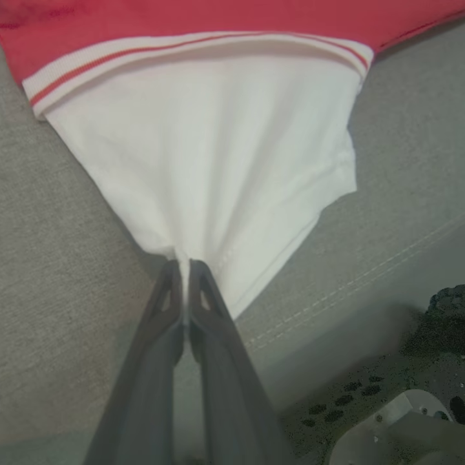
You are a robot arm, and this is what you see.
Can the hand, opened 220mm, get around the white cloth? (yes/no)
yes
i need the depth for the garment
Answer in millimeters.
I'd say 145mm.
Find the distance between the white cloth @ [205, 134] and the garment @ [193, 94]. Answer in millimeters.
Looks like 21mm.
